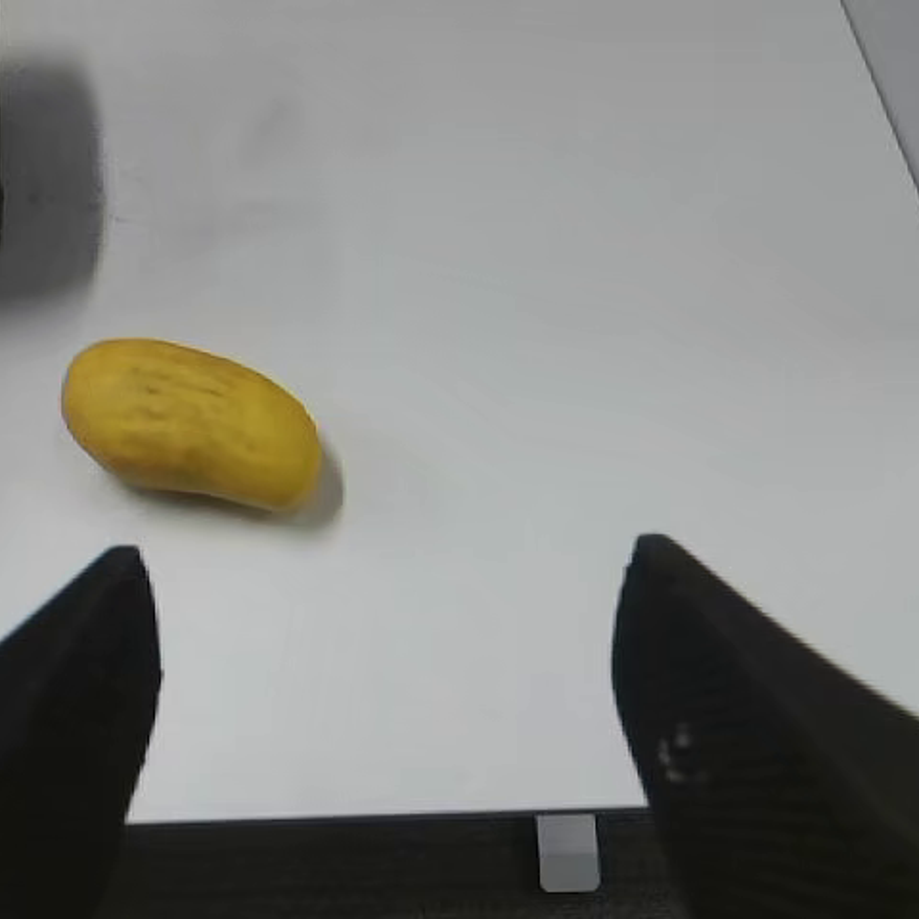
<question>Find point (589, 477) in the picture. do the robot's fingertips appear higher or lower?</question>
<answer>Lower.</answer>
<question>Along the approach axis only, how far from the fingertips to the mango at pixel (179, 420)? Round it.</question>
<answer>9 in.</answer>
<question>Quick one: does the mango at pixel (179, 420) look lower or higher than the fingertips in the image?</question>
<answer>Higher.</answer>
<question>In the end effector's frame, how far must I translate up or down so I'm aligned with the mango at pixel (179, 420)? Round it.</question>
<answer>3 in down.</answer>
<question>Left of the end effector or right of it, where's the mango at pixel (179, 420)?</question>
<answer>Left.</answer>
